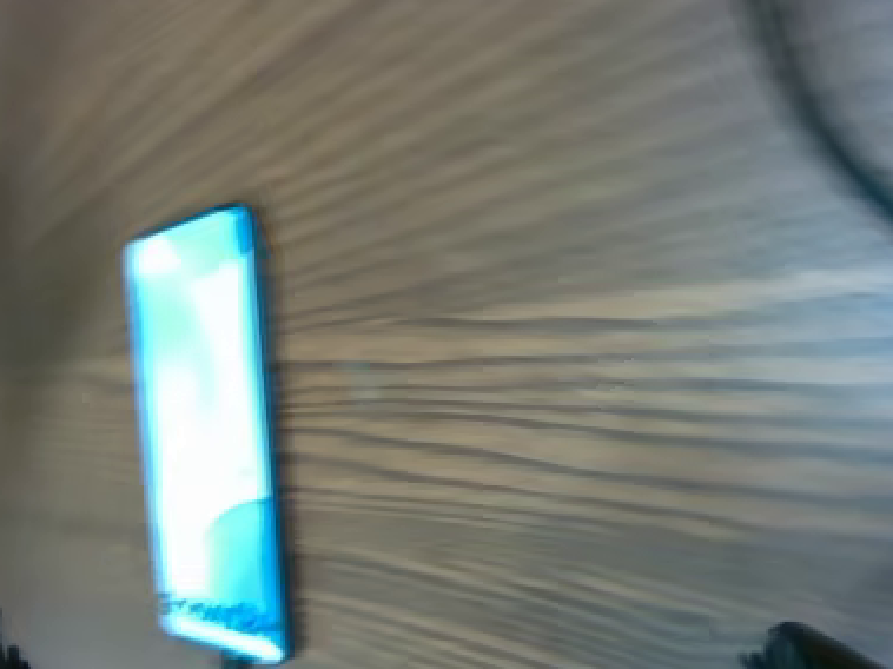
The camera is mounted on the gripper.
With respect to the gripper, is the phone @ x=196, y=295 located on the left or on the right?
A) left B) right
A

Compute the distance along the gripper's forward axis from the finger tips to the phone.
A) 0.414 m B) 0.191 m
B

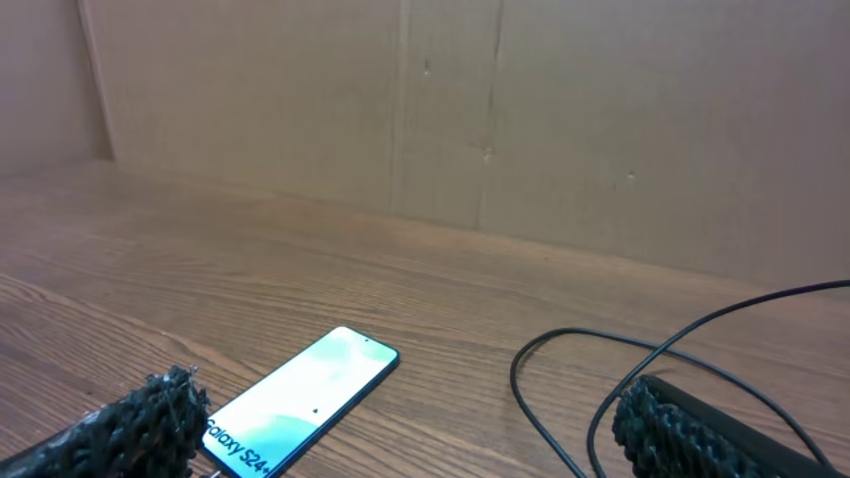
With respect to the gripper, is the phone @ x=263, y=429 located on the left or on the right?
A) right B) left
B

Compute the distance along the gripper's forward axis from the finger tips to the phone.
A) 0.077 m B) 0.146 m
B

